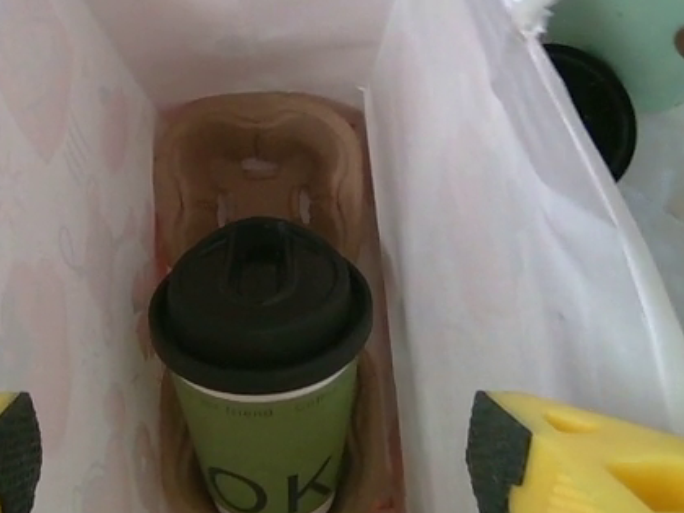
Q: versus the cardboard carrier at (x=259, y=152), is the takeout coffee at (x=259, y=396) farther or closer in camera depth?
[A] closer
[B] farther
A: [A] closer
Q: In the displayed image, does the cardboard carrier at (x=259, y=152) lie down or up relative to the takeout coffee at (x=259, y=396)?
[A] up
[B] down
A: [A] up
